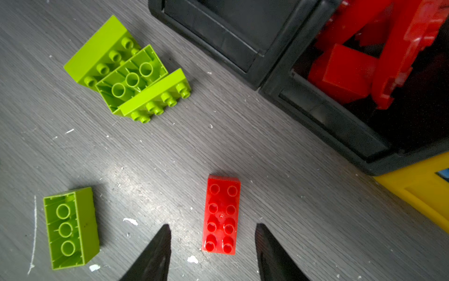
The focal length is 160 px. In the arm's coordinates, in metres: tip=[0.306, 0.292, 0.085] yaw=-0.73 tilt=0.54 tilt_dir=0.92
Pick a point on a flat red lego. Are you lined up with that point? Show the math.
Flat red lego: at (221, 214)
Spot straight below the gripper: (221, 205)
Offset right in the image ≈ 0.000 m
Offset up in the image ≈ -0.008 m
Image right, in the arm's axes = (cos(yaw), sin(yaw)) = (cos(-0.73), sin(-0.73)) = (0.745, -0.667)
Image up, in the arm's axes = (-sin(yaw), cos(yaw)) = (0.667, 0.745)
Move = offset right × image right + offset up × image up = 0.000 × (0.745, -0.667) + (-0.008) × (0.667, 0.745) = (-0.005, -0.006) m
New position = tip + move = (0.306, 0.292) + (-0.005, -0.006) = (0.301, 0.286) m
Distance to move = √((-0.005)² + (-0.006)²) = 0.008 m
Lined up (within 0.02 m)? 0.008 < 0.02, so yes
